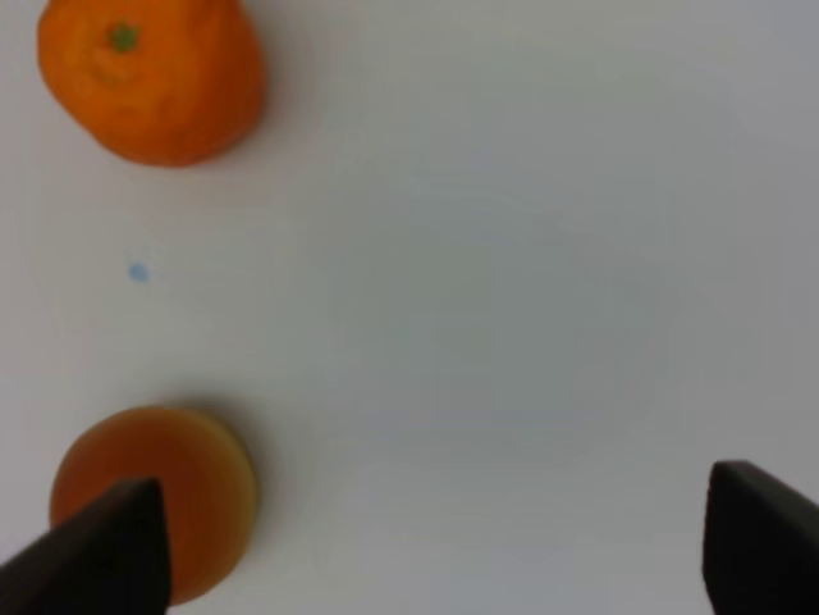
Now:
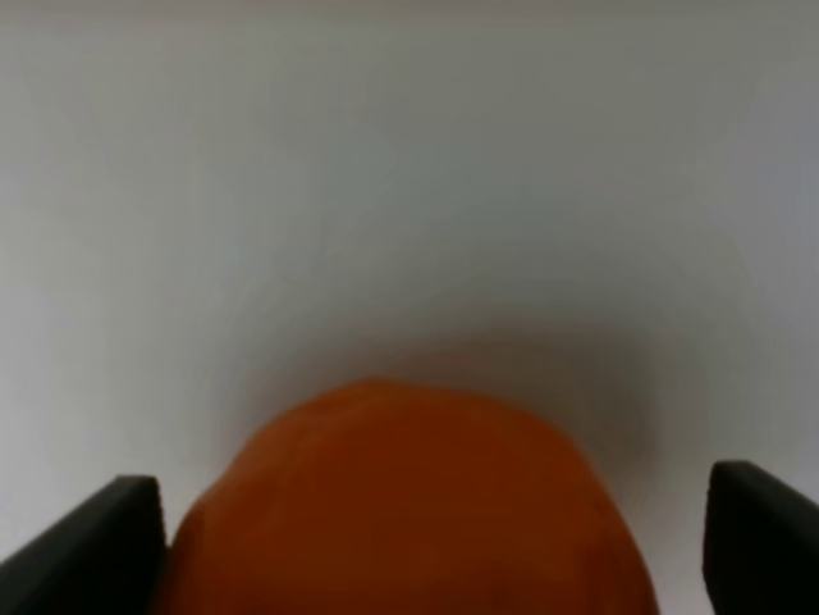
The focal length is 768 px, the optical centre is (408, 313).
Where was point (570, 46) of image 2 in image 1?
out of view
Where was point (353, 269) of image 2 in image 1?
out of view
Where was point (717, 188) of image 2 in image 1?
out of view
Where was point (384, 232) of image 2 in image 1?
out of view
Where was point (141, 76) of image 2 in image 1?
out of view
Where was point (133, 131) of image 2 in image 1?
out of view
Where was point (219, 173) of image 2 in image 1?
out of view
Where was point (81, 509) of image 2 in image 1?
on the gripper
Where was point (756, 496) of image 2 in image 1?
on the gripper
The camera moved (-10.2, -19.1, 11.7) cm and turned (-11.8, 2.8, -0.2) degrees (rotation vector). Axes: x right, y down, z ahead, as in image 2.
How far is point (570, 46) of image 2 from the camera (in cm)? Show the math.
Same point in image 1: out of view, so can't triangulate
Depth ≈ 13.6 cm
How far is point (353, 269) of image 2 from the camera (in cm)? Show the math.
Same point in image 1: out of view, so can't triangulate
Depth ≈ 14.1 cm
